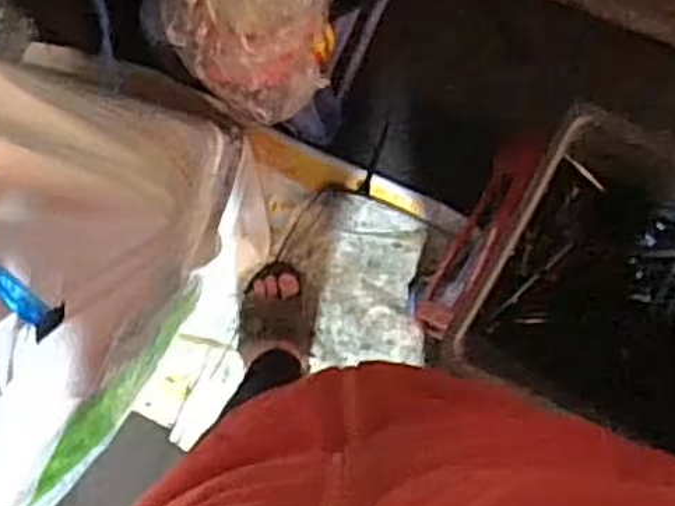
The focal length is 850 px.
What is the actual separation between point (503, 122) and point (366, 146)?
7.59 inches

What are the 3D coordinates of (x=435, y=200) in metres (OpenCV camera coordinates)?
(0.137, -0.075, 1.230)

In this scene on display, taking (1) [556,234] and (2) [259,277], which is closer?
(1) [556,234]

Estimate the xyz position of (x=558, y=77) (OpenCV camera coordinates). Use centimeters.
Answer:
(29.2, -23.5, 116.7)

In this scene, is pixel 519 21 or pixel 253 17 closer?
pixel 253 17

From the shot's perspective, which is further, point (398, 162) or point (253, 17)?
point (398, 162)

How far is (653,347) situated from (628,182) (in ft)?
0.502

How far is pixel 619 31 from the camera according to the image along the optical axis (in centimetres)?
110.4

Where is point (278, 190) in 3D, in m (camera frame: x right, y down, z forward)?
(-0.085, -0.090, 1.215)

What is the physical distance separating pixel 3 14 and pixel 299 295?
58.3 centimetres

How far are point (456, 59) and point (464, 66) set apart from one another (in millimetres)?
15

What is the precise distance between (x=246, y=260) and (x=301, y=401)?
780mm

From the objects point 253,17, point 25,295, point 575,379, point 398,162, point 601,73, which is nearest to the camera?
point 25,295

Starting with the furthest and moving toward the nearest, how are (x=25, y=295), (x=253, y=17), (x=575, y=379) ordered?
1. (x=575, y=379)
2. (x=253, y=17)
3. (x=25, y=295)

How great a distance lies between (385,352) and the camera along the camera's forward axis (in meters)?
1.229

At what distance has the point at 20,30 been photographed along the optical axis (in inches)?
45.71

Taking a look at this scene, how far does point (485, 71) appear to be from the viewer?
119.8cm

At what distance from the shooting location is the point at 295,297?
1228 mm

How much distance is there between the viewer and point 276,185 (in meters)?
1.213

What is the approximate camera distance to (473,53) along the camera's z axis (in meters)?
1.195

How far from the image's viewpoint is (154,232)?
0.414 meters

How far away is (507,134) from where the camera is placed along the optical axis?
1.211 m

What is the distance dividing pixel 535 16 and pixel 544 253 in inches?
17.68
